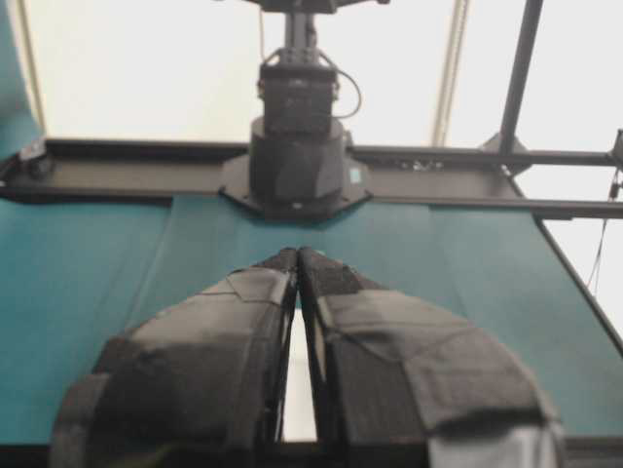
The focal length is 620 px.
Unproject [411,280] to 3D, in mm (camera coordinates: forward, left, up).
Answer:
(642, -115, -52)

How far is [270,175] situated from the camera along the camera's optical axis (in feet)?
2.474

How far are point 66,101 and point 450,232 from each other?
3.332 feet

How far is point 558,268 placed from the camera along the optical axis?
675 mm

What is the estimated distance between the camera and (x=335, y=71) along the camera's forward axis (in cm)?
73.4

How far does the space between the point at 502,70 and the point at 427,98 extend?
0.168 meters

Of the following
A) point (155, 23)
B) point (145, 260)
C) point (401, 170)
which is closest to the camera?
point (145, 260)

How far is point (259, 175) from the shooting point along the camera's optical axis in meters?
0.765

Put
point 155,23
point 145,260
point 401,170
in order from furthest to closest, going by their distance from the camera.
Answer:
point 155,23 → point 401,170 → point 145,260

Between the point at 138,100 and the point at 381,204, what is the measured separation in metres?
0.797

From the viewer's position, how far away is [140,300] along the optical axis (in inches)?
23.52

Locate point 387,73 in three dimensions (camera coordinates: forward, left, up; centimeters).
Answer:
(133.5, -18.9, 33.7)

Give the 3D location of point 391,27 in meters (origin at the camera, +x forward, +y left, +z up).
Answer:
(1.296, -0.191, 0.424)

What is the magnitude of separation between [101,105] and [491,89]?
866 millimetres

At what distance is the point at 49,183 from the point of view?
81.0cm

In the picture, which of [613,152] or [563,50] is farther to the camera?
[563,50]

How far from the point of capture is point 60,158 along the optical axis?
2.894ft

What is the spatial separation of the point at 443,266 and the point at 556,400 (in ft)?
0.659

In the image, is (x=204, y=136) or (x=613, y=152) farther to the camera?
(x=204, y=136)

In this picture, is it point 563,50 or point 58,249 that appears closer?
point 58,249

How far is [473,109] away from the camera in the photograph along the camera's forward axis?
1363 millimetres

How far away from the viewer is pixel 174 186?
0.806 m

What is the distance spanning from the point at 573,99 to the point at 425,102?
320 millimetres
